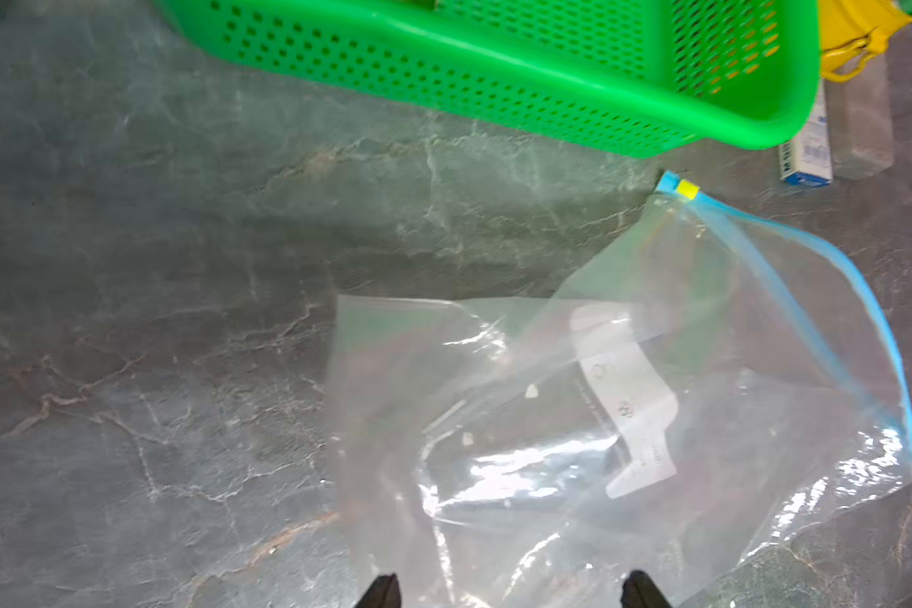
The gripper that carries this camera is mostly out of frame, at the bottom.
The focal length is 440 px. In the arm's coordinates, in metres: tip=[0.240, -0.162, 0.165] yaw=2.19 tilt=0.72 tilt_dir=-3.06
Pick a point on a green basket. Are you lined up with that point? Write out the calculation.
Green basket: at (623, 53)
Going straight down, the gripper lands at: (391, 484)
Error right in the picture ~ 0.155 m
Error up in the picture ~ 0.275 m
Picture right, in the arm's axes = (cos(yaw), sin(yaw)) = (cos(2.19), sin(2.19)) = (-0.580, 0.814)
Picture up, in the arm's axes = (-sin(yaw), cos(yaw)) = (-0.814, -0.580)
Move = error right * picture right + error up * picture up = 0.155 * (-0.580, 0.814) + 0.275 * (-0.814, -0.580) = (-0.314, -0.033) m
Target = tip + move = (0.240, -0.162) + (-0.314, -0.033) = (-0.074, -0.195) m
Length of the move = sqrt((-0.314)**2 + (-0.033)**2) = 0.316 m
Lined up (within 0.02 m)? 0.316 >= 0.02, so no
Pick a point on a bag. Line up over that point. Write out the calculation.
Bag: at (644, 420)
Going straight down, the gripper lands at: (391, 484)
Error right in the picture ~ 0.169 m
Error up in the picture ~ 0.028 m
Picture right, in the arm's axes = (cos(yaw), sin(yaw)) = (cos(2.19), sin(2.19)) = (-0.580, 0.814)
Picture up, in the arm's axes = (-sin(yaw), cos(yaw)) = (-0.814, -0.580)
Move = error right * picture right + error up * picture up = 0.169 * (-0.580, 0.814) + 0.028 * (-0.814, -0.580) = (-0.121, 0.121) m
Target = tip + move = (0.240, -0.162) + (-0.121, 0.121) = (0.119, -0.041) m
Length of the move = sqrt((-0.121)**2 + 0.121**2) = 0.171 m
Lined up already (within 0.02 m)? 0.171 >= 0.02, so no
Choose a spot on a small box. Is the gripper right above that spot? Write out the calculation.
Small box: at (802, 154)
Going straight down, the gripper lands at: (391, 484)
Error right in the picture ~ 0.333 m
Error up in the picture ~ 0.237 m
Picture right, in the arm's axes = (cos(yaw), sin(yaw)) = (cos(2.19), sin(2.19)) = (-0.580, 0.814)
Picture up, in the arm's axes = (-sin(yaw), cos(yaw)) = (-0.814, -0.580)
Move = error right * picture right + error up * picture up = 0.333 * (-0.580, 0.814) + 0.237 * (-0.814, -0.580) = (-0.386, 0.134) m
Target = tip + move = (0.240, -0.162) + (-0.386, 0.134) = (-0.146, -0.028) m
Length of the move = sqrt((-0.386)**2 + 0.134**2) = 0.409 m
Lined up (within 0.02 m)? 0.409 >= 0.02, so no
